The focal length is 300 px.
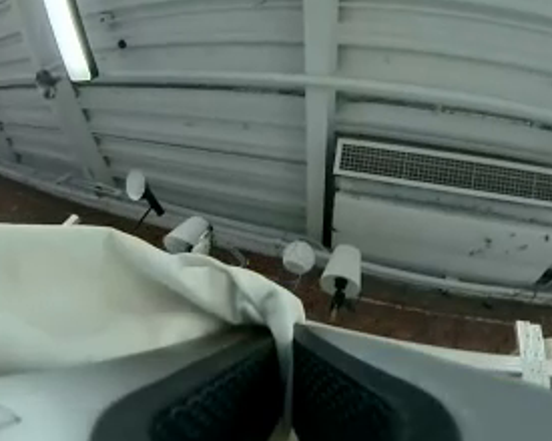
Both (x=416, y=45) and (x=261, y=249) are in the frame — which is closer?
(x=416, y=45)

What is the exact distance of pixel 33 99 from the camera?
2.256 metres

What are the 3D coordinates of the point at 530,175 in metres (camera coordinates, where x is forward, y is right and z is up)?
(1.089, 1.133, 0.170)

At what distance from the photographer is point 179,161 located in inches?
84.26

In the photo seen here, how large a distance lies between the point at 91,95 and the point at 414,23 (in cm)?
220.8

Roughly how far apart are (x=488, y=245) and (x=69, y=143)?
3.335 m

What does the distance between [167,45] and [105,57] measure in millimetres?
549

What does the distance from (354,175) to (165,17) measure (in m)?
1.295

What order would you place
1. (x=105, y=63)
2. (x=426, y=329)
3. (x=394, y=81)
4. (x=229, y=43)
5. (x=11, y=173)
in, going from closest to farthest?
(x=394, y=81) → (x=229, y=43) → (x=426, y=329) → (x=105, y=63) → (x=11, y=173)

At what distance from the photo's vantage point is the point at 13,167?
9.377 ft

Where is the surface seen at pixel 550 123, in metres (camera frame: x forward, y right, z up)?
(1.080, 1.313, 0.425)

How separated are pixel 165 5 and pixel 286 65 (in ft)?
2.409

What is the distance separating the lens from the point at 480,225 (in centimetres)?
126.0

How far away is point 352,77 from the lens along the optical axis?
128.3 centimetres

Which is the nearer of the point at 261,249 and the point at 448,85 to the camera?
the point at 448,85

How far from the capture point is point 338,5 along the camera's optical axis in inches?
41.62

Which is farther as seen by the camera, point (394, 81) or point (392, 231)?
point (392, 231)

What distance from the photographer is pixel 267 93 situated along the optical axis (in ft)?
4.960

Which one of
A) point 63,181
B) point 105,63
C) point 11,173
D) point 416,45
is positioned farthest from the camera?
point 11,173

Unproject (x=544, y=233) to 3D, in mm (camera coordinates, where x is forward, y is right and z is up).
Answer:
(1156, 1273, -101)

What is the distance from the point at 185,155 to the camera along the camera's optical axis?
2072mm

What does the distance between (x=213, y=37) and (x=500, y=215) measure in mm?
1687

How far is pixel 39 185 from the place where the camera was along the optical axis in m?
2.558
